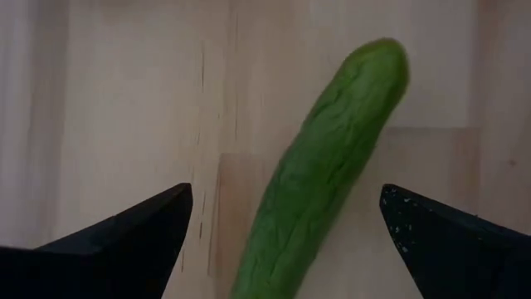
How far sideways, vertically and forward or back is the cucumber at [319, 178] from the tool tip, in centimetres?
right 1.3 cm, up 0.4 cm, forward 1.1 cm

